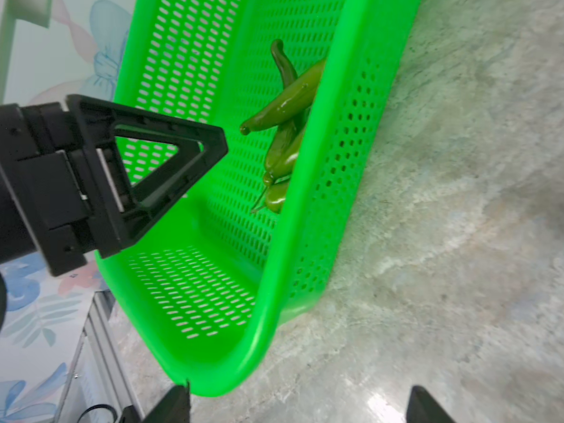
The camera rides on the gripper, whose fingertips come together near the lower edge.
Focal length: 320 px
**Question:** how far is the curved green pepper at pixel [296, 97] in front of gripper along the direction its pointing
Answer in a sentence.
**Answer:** The remaining forward travel before the fingers are even with the curved green pepper at pixel [296, 97] is 188 millimetres.

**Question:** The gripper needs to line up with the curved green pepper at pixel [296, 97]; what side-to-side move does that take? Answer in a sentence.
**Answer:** The side-to-side move that centers the gripper on the curved green pepper at pixel [296, 97] is 7 millimetres to the left.

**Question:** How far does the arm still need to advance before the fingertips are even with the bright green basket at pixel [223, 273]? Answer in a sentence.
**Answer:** The fingertips would draw even with the bright green basket at pixel [223, 273] after a forward move of 183 millimetres.

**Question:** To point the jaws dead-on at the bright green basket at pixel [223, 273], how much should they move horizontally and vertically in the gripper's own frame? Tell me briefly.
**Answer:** Shift 76 millimetres to the left and 86 millimetres down.

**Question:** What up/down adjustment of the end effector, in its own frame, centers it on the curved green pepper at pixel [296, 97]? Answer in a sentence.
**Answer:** The up/down offset of the curved green pepper at pixel [296, 97] from the tool axis, in the tool frame, is 58 millimetres up.

